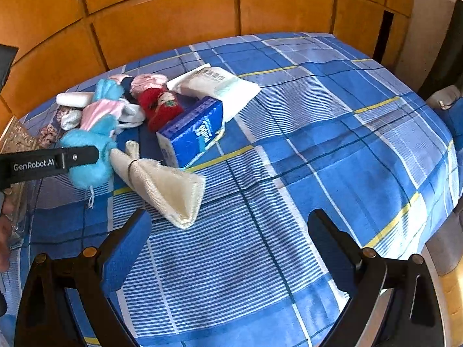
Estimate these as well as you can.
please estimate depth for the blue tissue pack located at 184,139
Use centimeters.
17.9 centimeters.
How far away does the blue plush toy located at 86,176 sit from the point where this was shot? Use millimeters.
167 millimeters.
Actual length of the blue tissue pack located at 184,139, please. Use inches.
3.0 inches.
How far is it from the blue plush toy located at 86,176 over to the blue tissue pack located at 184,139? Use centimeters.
11.3 centimeters.
